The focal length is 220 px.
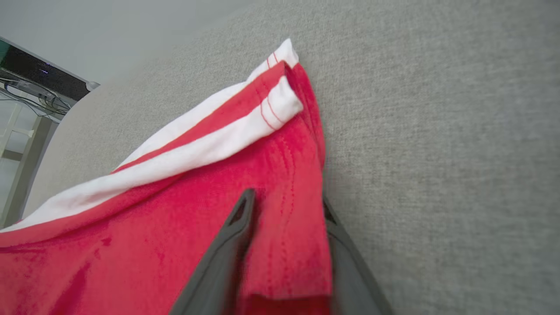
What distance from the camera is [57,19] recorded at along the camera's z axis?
1.916 feet

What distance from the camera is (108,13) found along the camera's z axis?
55.2 cm

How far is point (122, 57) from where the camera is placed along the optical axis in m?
0.703

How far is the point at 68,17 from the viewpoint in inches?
22.56

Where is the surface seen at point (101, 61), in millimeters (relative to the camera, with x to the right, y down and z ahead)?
(-611, -381, 708)

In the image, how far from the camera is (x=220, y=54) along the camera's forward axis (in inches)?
8.11

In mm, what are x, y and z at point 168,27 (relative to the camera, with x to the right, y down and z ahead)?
(-303, -396, 569)

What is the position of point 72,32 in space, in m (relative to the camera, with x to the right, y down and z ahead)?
(-0.645, -0.437, 0.629)

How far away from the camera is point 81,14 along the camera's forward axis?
0.562 meters

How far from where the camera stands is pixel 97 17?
56.9 cm

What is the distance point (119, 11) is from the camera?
544 mm

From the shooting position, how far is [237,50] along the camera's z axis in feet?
0.633
